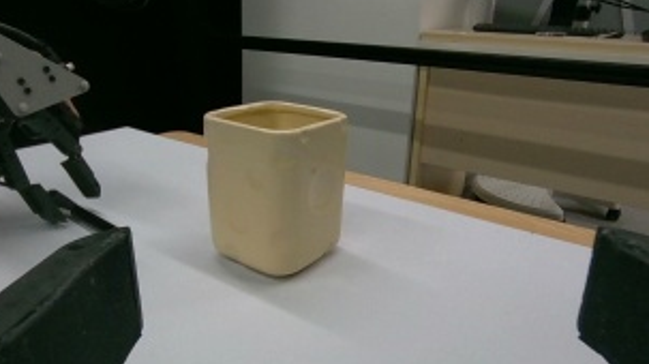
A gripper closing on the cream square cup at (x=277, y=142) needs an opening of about 9.7 cm.
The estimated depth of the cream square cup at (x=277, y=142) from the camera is 28.7 cm.
